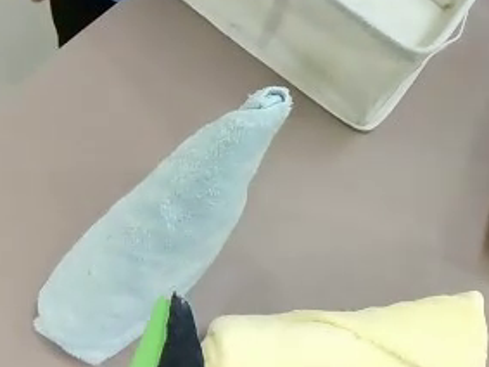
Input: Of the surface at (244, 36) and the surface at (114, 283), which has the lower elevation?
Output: The surface at (244, 36) is lower.
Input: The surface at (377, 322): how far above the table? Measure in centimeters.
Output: Its height is 7 cm.
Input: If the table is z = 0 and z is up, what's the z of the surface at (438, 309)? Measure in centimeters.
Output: It's 7 cm up.
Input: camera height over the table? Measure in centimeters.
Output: The camera is at 51 cm.
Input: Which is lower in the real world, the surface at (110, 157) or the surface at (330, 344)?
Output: The surface at (110, 157) is lower.
